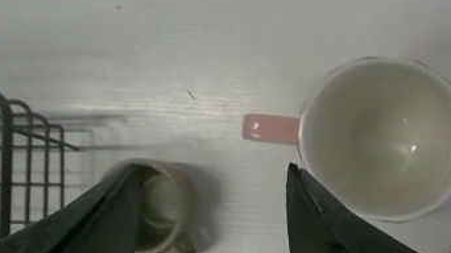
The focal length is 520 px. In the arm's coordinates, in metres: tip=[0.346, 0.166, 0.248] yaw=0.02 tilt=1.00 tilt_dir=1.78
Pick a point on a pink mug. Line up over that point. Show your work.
Pink mug: at (387, 139)
Where the gripper would land: (319, 172)
Gap right in the picture ≈ 0.047 m
Gap up in the picture ≈ 0.024 m
Picture right, in the arm's axes = (cos(yaw), sin(yaw)) = (cos(0.02), sin(0.02)) = (1.000, 0.020)
Picture up, in the arm's axes = (-sin(yaw), cos(yaw)) = (-0.020, 1.000)
Move = gap right × picture right + gap up × picture up = 0.047 × (1.000, 0.020) + 0.024 × (-0.020, 1.000) = (0.047, 0.025) m
New position = tip + move = (0.346, 0.166) + (0.047, 0.025) = (0.393, 0.191) m
Length of the move = √(0.047² + 0.025²) = 0.053 m
Lined up already (within 0.02 m)? 0.053 ≥ 0.02, so no
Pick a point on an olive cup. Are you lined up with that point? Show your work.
Olive cup: at (156, 211)
Where the gripper would land: (319, 172)
Gap right in the picture ≈ -0.121 m
Gap up in the picture ≈ -0.030 m
Picture right, in the arm's axes = (cos(yaw), sin(yaw)) = (cos(0.02), sin(0.02)) = (1.000, 0.020)
Picture up, in the arm's axes = (-sin(yaw), cos(yaw)) = (-0.020, 1.000)
Move = gap right × picture right + gap up × picture up = -0.121 × (1.000, 0.020) + (-0.030) × (-0.020, 1.000) = (-0.120, -0.032) m
New position = tip + move = (0.346, 0.166) + (-0.120, -0.032) = (0.226, 0.134) m
Length of the move = √((-0.120)² + (-0.032)²) = 0.124 m
Lined up (within 0.02 m)? 0.124 ≥ 0.02, so no
